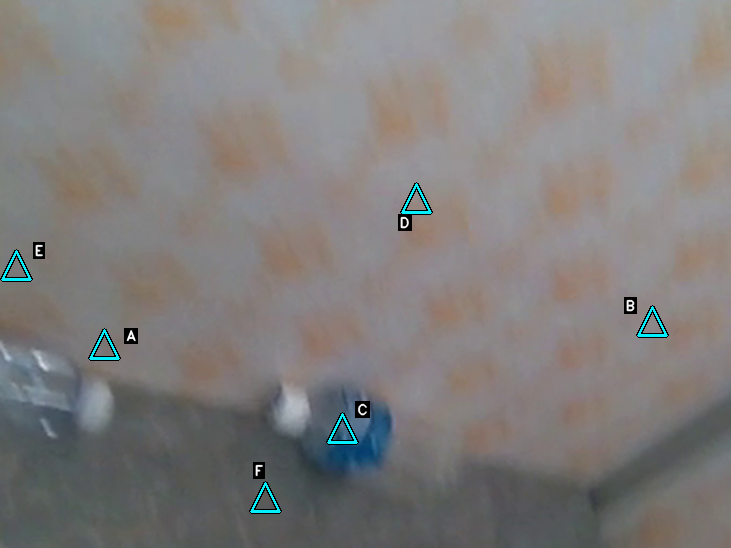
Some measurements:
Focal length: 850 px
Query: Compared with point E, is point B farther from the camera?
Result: yes
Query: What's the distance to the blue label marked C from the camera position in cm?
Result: 63.4 cm
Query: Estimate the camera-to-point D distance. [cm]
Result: 55.2 cm
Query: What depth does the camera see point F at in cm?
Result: 61.7 cm
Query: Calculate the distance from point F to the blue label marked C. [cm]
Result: 7.8 cm
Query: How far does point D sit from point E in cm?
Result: 25.5 cm
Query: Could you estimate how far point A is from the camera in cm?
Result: 58.7 cm
